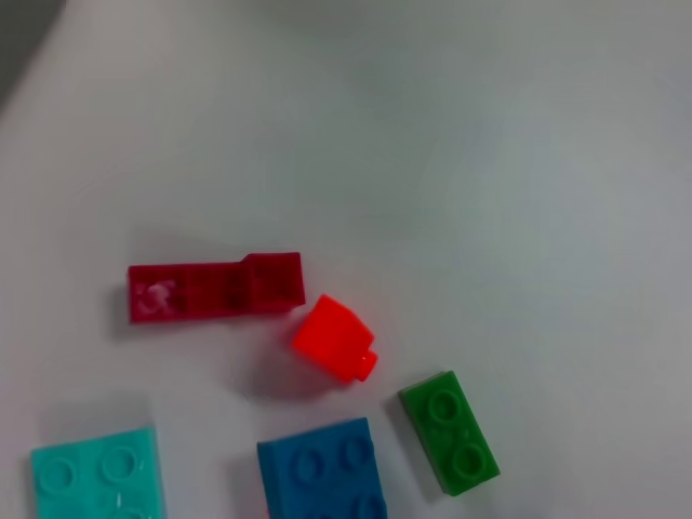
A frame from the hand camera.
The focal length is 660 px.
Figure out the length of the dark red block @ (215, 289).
~4.8 centimeters.
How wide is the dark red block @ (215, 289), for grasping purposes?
~1.6 centimeters.
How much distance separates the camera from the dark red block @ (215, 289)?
~18.8 centimeters.
